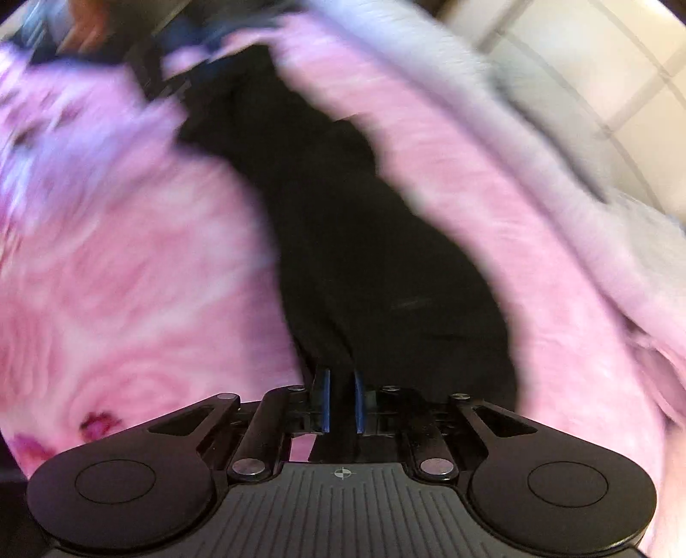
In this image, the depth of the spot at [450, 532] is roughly four centimetres.
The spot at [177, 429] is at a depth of seven centimetres.
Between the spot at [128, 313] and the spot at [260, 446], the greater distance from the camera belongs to the spot at [128, 313].
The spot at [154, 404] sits nineteen centimetres from the camera.
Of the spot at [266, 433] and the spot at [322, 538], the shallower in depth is the spot at [322, 538].
